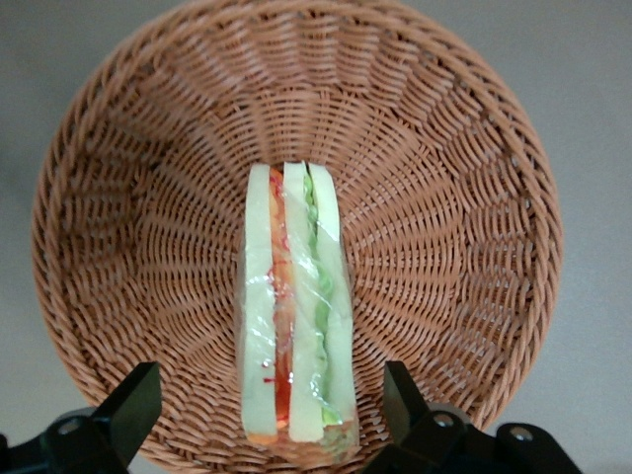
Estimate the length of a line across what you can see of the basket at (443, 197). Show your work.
True size ≈ 28.8 cm
Edges: (33, 236), (561, 236)
Size in pixels = 561 − 33 = 528 px
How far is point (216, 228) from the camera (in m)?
0.250
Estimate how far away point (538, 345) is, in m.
0.212
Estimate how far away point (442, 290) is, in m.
0.250
